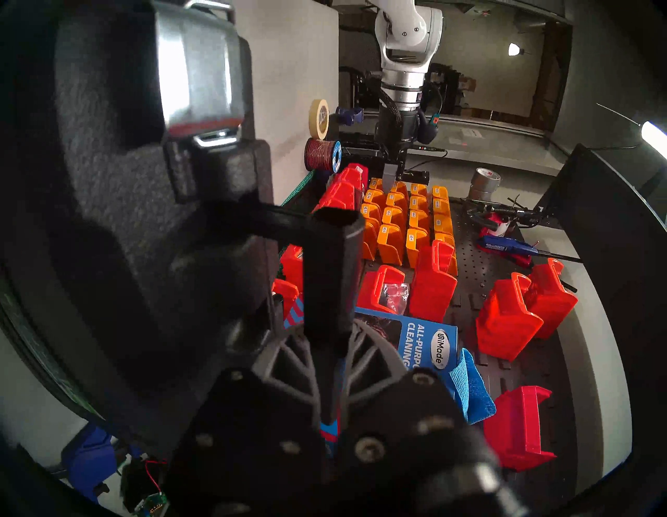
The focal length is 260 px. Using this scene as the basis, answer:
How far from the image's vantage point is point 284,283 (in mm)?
422

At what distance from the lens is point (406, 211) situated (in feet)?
2.852

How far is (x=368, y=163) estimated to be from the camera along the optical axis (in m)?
0.929

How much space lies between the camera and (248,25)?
366mm

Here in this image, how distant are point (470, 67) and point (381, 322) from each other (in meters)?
5.274

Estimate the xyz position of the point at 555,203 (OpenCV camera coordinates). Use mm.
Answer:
(857, -199, 830)

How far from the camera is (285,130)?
1.908 feet

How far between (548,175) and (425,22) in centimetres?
143.3

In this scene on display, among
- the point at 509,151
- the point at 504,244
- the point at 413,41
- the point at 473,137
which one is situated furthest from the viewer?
the point at 473,137

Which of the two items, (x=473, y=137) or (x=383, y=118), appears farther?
(x=473, y=137)

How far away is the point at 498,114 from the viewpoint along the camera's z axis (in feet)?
13.386

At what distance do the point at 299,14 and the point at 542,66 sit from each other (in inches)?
209.15

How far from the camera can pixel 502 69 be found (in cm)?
356.5

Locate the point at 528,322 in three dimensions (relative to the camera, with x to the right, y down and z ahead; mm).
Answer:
(343, 115, 393)

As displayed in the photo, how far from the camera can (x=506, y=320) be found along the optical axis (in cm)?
41.5

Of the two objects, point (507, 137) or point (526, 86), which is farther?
point (526, 86)

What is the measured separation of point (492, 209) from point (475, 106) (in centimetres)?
483.6
